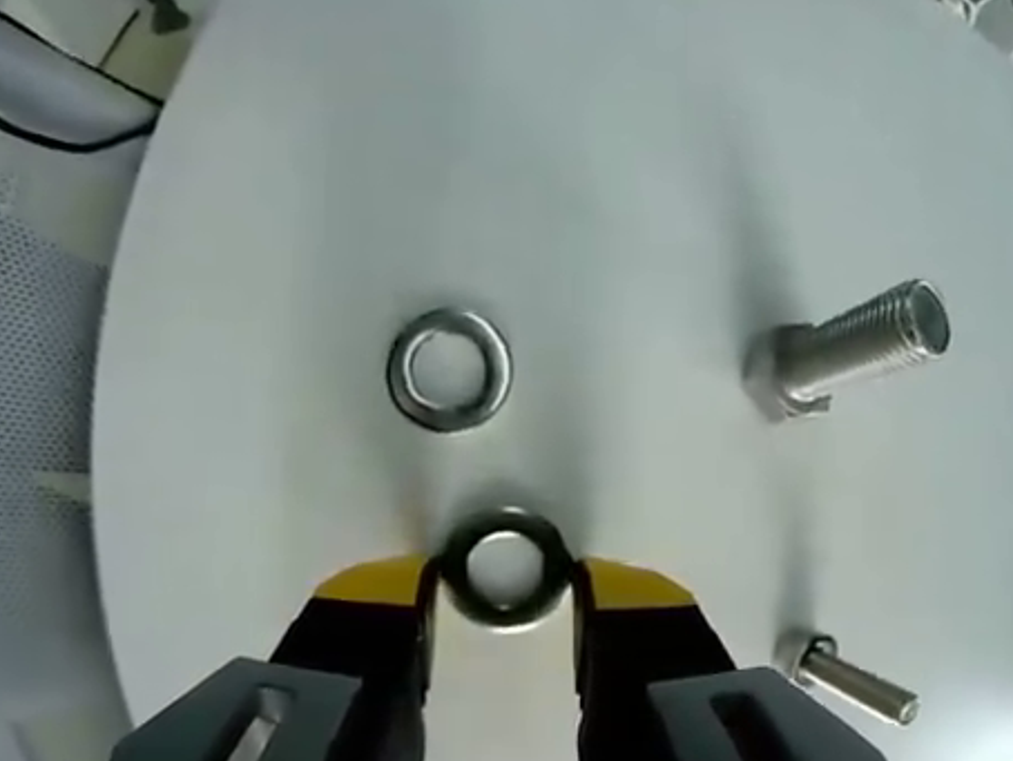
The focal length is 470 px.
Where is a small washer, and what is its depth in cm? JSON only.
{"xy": [438, 416], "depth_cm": 13.0}
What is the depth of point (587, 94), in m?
0.158
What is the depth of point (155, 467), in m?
0.128
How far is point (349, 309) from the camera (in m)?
0.139
